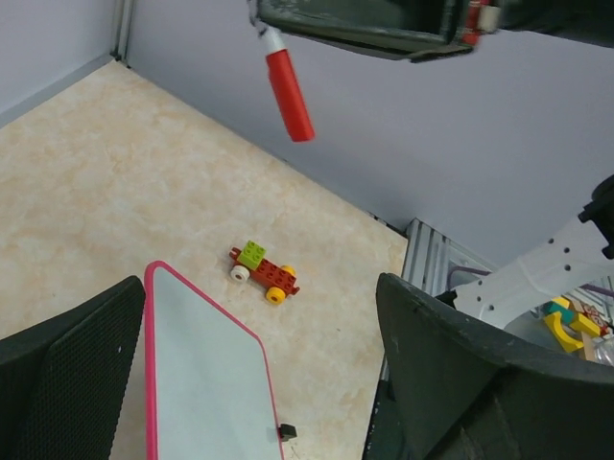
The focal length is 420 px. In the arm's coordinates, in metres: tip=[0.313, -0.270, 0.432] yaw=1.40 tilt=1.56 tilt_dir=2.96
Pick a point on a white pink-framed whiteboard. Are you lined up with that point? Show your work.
White pink-framed whiteboard: pixel (212, 422)
Spot straight below the gripper: (173, 425)
Gap right in the image ≈ 0.040 m
Gap up in the image ≈ 0.018 m
Image right, in the arm's axes = (cos(yaw), sin(yaw)) = (cos(1.40), sin(1.40)) = (0.170, 0.985)
Image up, in the arm's axes = (-sin(yaw), cos(yaw)) = (-0.985, 0.170)
Move = gap right × image right + gap up × image up = 0.040 × (0.170, 0.985) + 0.018 × (-0.985, 0.170) = (-0.011, 0.042) m
New position = tip + move = (0.313, -0.270) + (-0.011, 0.042) = (0.302, -0.228) m
Length of the move = √((-0.011)² + 0.042²) = 0.043 m
Lined up (within 0.02 m)? 0.043 ≥ 0.02, so no
